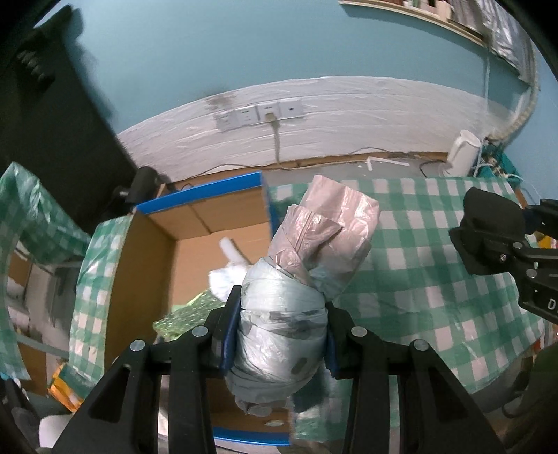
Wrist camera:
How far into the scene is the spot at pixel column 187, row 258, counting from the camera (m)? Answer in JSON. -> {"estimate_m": 0.353}
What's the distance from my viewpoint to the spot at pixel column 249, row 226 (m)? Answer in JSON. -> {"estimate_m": 0.361}
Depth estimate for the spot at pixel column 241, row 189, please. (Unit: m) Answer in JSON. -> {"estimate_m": 0.287}
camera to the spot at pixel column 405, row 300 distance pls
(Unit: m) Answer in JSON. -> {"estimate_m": 0.256}
